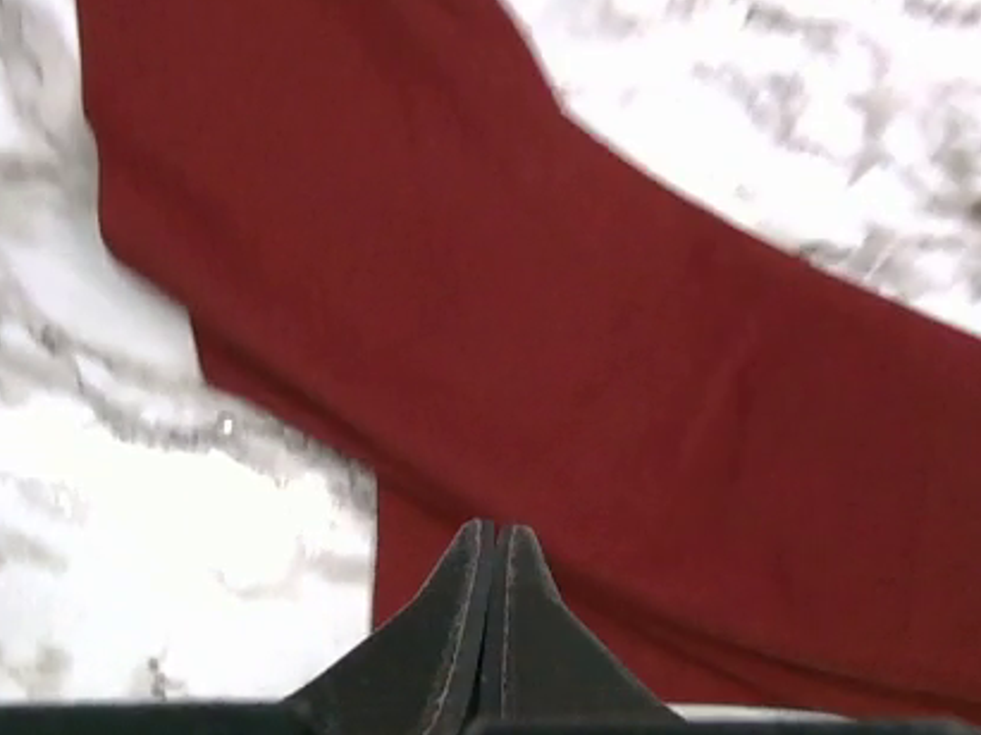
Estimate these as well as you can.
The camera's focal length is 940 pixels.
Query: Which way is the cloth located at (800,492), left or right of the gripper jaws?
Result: Right, as far as I can tell.
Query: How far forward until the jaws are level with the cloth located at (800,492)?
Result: 15.8 cm.
